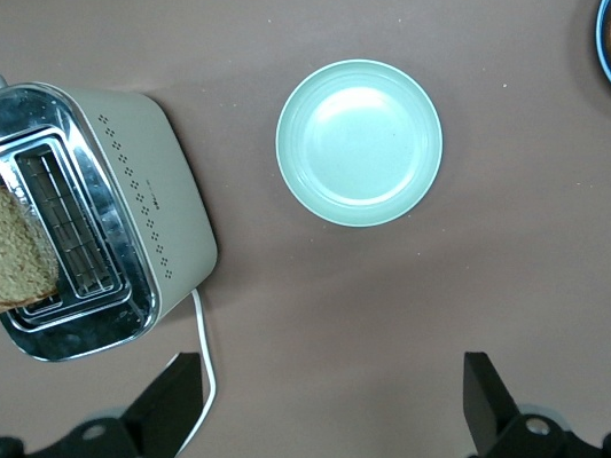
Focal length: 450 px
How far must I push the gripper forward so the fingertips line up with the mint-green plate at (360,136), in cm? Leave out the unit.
39.1

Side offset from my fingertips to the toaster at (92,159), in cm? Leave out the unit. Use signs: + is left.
22.3

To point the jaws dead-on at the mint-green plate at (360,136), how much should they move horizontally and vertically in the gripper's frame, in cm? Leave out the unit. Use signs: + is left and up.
[-0.7, 9.8]

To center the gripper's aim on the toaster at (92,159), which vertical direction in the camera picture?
up

